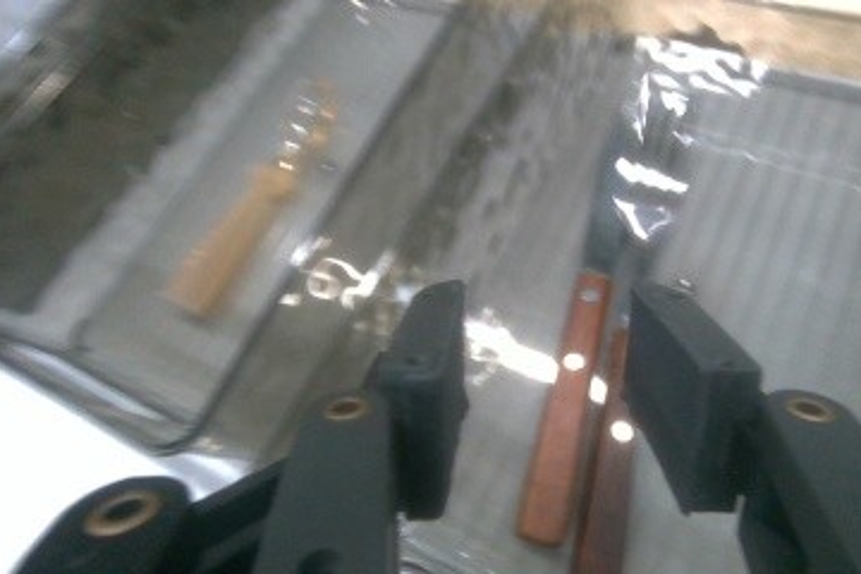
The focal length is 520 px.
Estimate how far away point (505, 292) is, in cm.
21.7
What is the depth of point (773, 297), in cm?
20.0
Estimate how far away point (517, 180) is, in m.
0.206
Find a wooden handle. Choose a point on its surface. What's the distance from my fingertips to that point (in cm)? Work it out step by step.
Where the fingertips would meet: pixel (539, 327), depth ≈ 11.2 cm
Wooden handle: pixel (546, 503), depth ≈ 17.2 cm
Forward = object depth − fingertip depth = 17.2 − 11.2 = 6.0 cm
Right of the fingertips ≈ 0.7 cm
Down from the fingertips ≈ 6.3 cm
Total distance = √(forward² + right² + down²) = √(6.0² + 0.7² + 6.3²) = 8.7 cm
